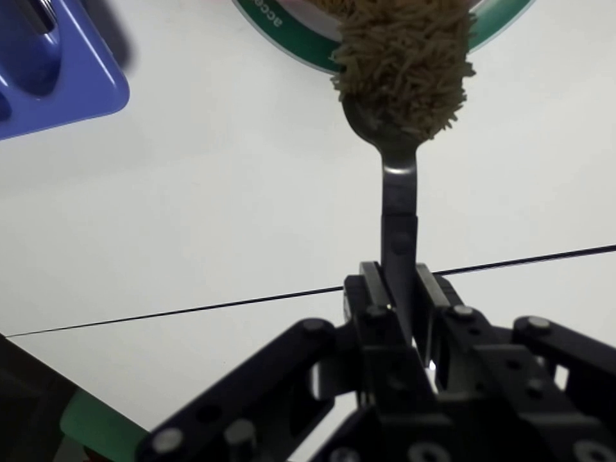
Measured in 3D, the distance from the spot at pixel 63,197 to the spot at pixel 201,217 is 12.5 centimeters.
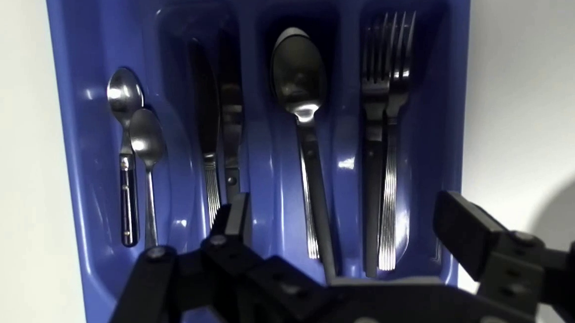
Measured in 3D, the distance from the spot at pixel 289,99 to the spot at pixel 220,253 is 17.0 centimeters.
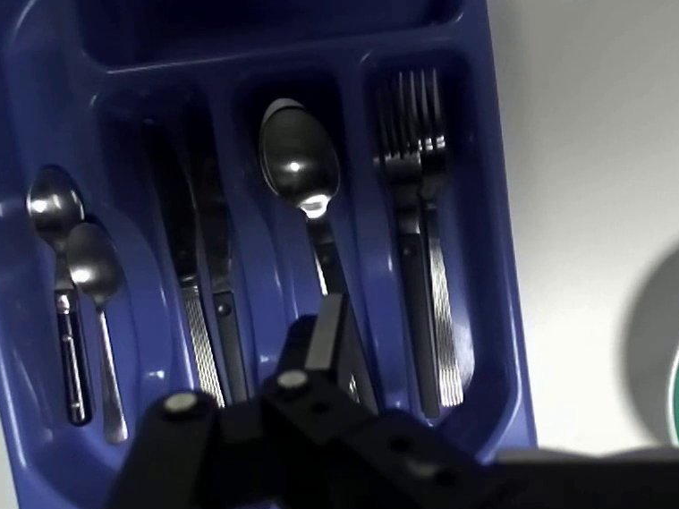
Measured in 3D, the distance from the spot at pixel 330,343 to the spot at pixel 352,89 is 21.1 centimeters.
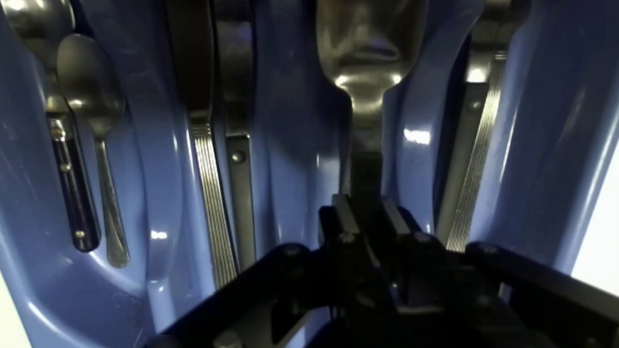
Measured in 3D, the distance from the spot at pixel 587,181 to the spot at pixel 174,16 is 20.3 centimeters.
